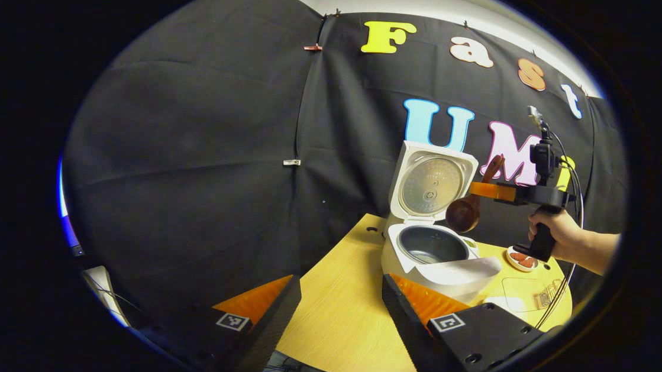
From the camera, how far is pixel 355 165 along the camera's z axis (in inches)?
36.72

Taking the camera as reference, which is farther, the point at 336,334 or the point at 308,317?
the point at 308,317

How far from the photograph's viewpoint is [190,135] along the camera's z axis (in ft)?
1.519

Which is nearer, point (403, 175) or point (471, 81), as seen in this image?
point (403, 175)

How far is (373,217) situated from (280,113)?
726 mm

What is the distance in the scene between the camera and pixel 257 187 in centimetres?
78.0

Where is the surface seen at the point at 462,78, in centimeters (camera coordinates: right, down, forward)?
(60.6, -58.9, 59.1)

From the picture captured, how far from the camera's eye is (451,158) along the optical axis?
418 millimetres

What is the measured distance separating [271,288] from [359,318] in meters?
0.347

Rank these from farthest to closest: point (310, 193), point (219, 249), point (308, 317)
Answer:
point (310, 193), point (219, 249), point (308, 317)

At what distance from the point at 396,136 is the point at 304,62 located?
0.655m

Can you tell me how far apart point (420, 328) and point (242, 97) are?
2.625 feet

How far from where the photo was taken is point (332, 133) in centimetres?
92.7

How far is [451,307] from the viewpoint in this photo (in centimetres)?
6.9

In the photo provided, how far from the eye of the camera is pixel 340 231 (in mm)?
1070

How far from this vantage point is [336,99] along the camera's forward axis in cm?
86.9

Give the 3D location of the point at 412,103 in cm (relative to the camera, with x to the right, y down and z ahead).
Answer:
(37.0, -44.0, 73.9)

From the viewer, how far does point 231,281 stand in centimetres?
69.2

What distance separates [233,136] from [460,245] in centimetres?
84.7

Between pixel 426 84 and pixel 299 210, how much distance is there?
3.251 ft

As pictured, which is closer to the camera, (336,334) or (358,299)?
(336,334)

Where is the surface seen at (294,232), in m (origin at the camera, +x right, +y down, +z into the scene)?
(-0.208, 0.292, 1.020)

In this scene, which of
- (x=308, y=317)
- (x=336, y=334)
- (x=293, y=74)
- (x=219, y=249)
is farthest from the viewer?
(x=293, y=74)
